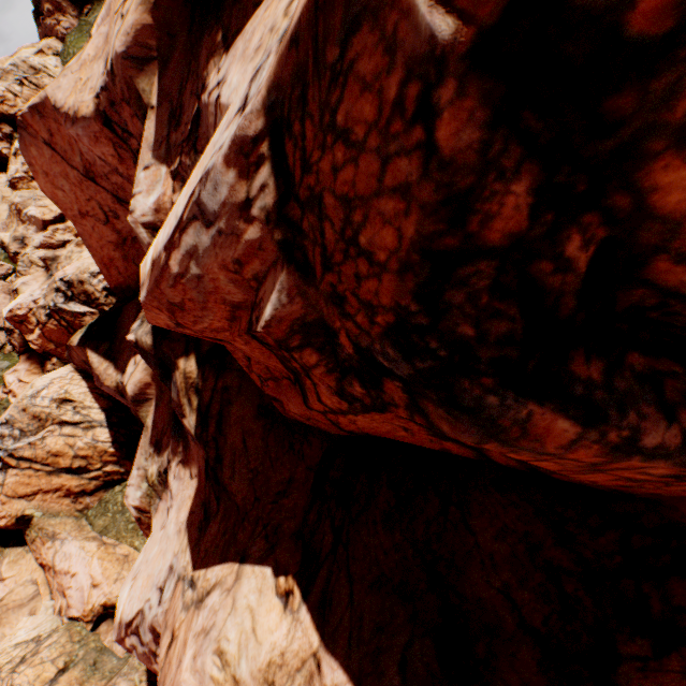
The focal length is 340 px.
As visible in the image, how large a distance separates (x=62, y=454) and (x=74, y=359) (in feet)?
26.0

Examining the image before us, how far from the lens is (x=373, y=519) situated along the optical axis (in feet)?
26.3

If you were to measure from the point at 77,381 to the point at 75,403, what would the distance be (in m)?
1.88

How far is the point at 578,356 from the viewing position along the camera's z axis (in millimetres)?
4075

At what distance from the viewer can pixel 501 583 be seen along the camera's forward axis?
6.69 meters

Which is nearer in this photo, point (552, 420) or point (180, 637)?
point (552, 420)

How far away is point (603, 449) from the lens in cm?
418

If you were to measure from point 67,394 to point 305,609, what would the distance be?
93.1ft

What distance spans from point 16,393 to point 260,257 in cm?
3809

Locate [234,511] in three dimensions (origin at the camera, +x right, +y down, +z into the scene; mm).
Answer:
(-3554, 5518, 11253)

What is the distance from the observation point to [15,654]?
64.9ft

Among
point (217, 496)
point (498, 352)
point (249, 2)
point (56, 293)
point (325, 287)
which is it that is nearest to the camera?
point (498, 352)

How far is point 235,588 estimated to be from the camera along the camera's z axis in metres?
9.22

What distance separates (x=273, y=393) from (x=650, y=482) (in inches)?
341

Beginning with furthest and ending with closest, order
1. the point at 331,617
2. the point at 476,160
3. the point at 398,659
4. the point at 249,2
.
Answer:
the point at 249,2 > the point at 331,617 > the point at 398,659 > the point at 476,160

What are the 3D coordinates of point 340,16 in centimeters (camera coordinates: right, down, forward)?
(-2, -309, 325)

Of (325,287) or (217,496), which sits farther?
(217,496)

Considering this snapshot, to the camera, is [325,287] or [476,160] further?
[325,287]

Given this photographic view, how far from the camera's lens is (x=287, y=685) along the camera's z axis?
7015 mm

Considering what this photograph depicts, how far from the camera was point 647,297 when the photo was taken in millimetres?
3787

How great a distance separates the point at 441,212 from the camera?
321cm

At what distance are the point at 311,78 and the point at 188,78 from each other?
1044 centimetres

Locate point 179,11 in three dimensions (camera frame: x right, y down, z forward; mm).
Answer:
(-5666, -11502, 11904)
